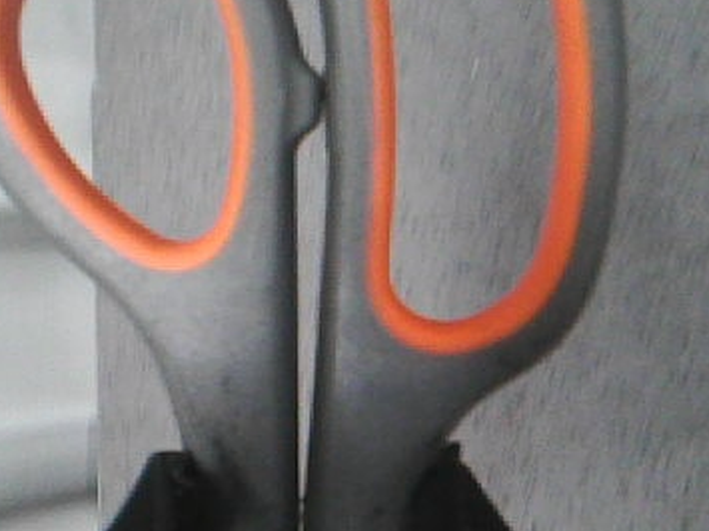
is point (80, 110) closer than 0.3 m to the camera No
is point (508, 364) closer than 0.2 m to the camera Yes
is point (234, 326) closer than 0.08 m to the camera No
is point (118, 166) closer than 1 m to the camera Yes
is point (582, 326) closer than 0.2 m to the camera No
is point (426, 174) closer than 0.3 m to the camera No
